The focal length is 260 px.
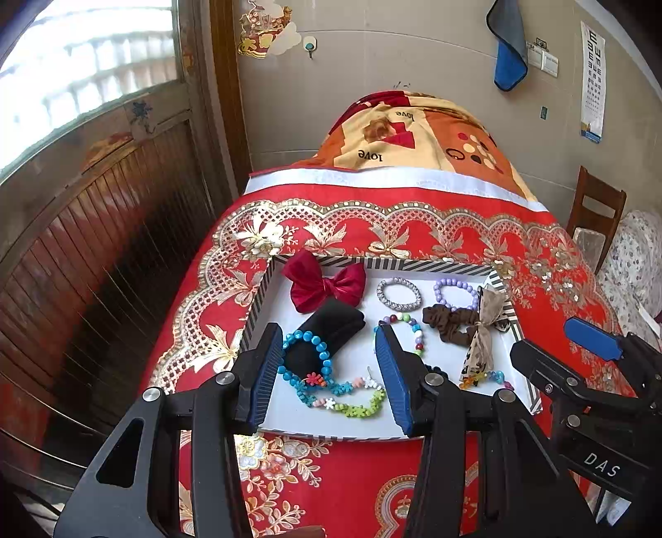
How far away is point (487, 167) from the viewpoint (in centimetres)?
48.3

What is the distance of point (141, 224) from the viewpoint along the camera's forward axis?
0.383 m

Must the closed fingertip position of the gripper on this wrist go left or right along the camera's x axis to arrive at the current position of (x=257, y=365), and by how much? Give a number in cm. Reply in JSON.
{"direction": "left", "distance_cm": 2.5}

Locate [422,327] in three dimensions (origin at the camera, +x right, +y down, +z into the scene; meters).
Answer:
(0.118, 0.070, 0.300)

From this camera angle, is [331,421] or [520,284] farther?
[520,284]

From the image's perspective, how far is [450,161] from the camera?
0.486 m

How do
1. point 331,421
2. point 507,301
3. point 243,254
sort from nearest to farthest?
1. point 331,421
2. point 507,301
3. point 243,254

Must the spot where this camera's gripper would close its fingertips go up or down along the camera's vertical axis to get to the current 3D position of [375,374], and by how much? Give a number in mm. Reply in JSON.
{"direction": "down", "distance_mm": 78}

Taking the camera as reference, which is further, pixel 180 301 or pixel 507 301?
pixel 180 301

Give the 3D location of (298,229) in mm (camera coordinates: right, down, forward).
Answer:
(-49, -71, 428)

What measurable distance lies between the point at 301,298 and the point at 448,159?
17.88 inches

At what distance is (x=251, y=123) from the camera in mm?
689

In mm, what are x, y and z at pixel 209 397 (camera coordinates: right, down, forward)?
(-37, 39, 67)

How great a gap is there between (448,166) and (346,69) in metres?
0.408

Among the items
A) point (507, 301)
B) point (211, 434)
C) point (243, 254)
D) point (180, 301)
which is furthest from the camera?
point (243, 254)

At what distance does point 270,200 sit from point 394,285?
27.1cm

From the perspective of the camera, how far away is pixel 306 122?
683mm

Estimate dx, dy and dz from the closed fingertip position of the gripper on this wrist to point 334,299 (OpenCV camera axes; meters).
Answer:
(0.008, -0.001, 0.179)

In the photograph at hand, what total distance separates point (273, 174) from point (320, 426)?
455 mm

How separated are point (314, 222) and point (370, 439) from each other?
34.0cm

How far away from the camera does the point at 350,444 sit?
0.208 m

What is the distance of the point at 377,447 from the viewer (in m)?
0.204

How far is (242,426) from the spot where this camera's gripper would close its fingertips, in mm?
72

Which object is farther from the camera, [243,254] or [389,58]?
[389,58]

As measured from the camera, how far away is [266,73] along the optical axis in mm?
568

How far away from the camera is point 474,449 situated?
185 mm

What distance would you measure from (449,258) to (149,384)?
481mm
